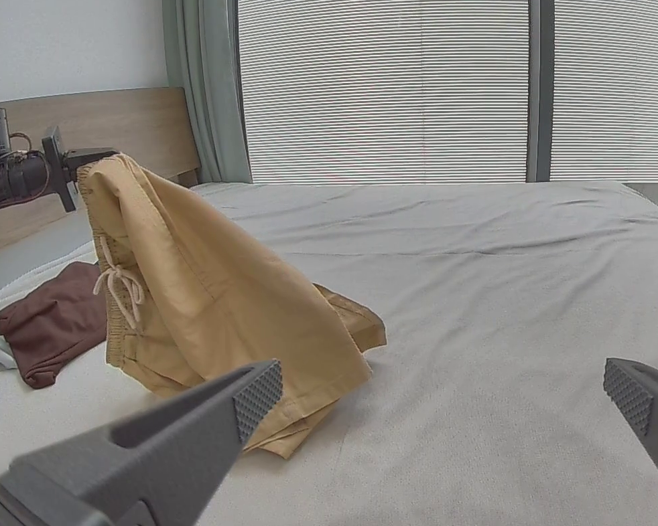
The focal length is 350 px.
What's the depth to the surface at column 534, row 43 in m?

1.06 metres

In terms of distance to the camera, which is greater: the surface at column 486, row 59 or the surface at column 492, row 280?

the surface at column 486, row 59

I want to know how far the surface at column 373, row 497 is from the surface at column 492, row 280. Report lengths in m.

0.48 metres

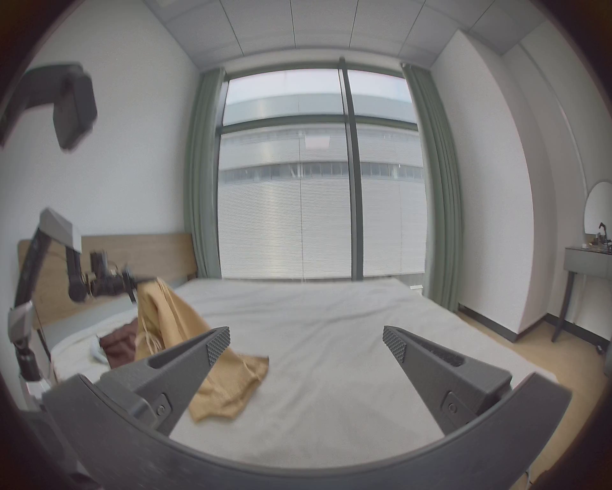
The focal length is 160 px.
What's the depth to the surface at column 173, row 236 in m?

1.22 metres

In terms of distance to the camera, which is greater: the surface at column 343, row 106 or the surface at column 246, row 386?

the surface at column 343, row 106

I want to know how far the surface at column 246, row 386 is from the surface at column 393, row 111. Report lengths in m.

2.45 metres

